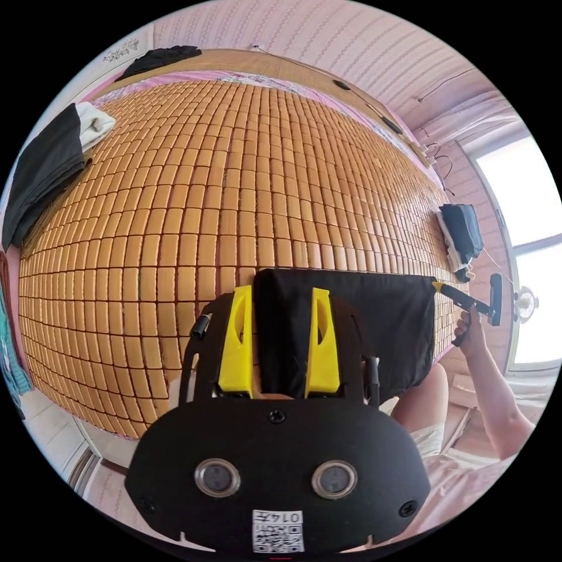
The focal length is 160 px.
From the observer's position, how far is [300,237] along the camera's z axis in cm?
22.7

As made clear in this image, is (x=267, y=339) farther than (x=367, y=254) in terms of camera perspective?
No

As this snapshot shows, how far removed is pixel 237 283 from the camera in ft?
0.615

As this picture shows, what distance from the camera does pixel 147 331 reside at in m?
0.145

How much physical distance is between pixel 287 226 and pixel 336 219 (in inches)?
3.99

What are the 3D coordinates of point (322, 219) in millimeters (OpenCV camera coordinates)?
(65, -110, 250)

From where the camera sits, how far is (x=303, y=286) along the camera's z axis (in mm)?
205

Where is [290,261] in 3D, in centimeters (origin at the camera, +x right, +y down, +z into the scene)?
(1.0, -3.4, 21.4)

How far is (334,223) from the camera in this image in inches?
10.12

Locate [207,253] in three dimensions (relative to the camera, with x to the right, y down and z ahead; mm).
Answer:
(-88, -39, 178)

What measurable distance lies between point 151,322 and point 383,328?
349 mm

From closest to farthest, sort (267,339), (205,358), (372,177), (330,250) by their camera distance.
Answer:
(205,358) < (267,339) < (330,250) < (372,177)

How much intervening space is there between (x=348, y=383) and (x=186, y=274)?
0.182 m

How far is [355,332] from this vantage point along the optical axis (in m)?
0.083

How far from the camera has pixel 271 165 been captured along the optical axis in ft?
0.750

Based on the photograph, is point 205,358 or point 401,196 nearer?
point 205,358

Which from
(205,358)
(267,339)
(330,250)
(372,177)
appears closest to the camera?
(205,358)

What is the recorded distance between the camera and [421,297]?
314 millimetres

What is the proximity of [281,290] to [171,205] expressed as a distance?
180mm

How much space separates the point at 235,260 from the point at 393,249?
322 mm

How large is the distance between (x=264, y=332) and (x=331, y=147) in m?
0.408

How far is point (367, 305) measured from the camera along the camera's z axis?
0.824 feet
